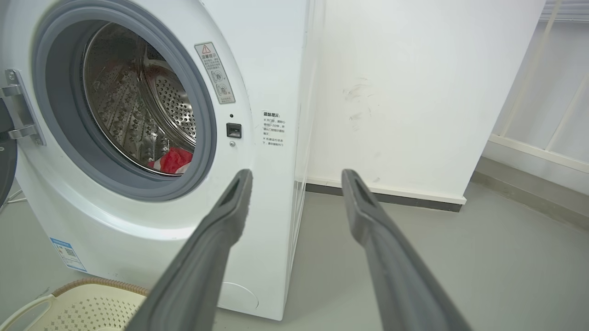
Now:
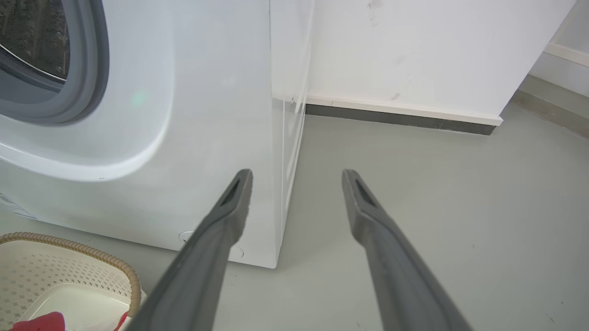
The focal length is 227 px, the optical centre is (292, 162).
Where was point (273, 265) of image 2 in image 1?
[279, 318]
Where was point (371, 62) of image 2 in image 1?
[356, 155]
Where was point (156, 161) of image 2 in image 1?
hidden
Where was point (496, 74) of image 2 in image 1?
[452, 165]
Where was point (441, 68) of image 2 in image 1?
[409, 160]
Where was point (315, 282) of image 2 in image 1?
out of view
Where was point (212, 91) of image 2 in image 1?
[265, 192]
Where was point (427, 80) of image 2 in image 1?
[400, 168]
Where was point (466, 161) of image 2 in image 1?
[439, 233]
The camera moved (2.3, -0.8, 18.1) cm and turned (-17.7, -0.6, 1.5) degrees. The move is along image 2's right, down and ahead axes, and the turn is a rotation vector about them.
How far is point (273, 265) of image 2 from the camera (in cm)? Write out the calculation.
In image 1: (279, 318)
Lens distortion: small
Without the rotation = (279, 318) rotated by (17.7, 0.6, -1.5) degrees = (286, 231)
Disparity in y = 231 - 265 = -34 px
Pixels from centre = 231 - 162 = 69 px
Depth = (focal length × move down - pixels from centre × move ahead) / disparity = (227 × (-0.8) - 69 × 18.1) / (-34) = (-181.6 - 1248.9) / (-34) = -1430.5 / (-34) = 42.1 cm
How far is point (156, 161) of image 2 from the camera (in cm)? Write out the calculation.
In image 1: hidden, so can't triangulate
Depth ≈ 24.7 cm
